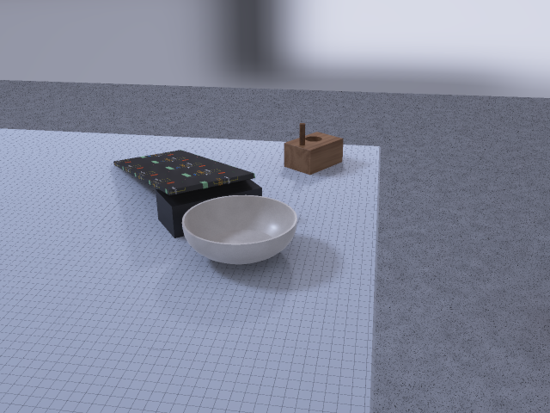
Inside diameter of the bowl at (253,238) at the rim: 9.7 centimeters
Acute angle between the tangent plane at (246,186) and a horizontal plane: 1°
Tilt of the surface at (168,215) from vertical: 0°
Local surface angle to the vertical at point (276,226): 46°
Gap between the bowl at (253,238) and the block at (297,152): 15.2 centimeters
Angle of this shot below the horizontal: 24°
